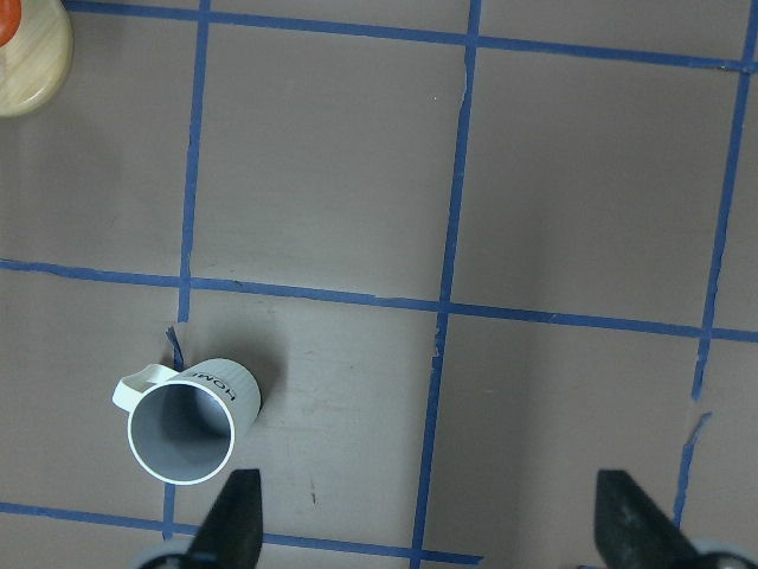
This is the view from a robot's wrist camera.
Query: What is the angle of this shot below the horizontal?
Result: Approx. 85 degrees.
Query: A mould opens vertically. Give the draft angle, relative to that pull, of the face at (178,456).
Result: Approx. 1 degree.
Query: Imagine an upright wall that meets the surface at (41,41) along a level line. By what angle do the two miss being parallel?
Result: Approx. 80 degrees.
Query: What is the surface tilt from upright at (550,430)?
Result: Approx. 90 degrees.
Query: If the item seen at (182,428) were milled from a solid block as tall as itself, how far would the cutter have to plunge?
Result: Approx. 0.096 meters.
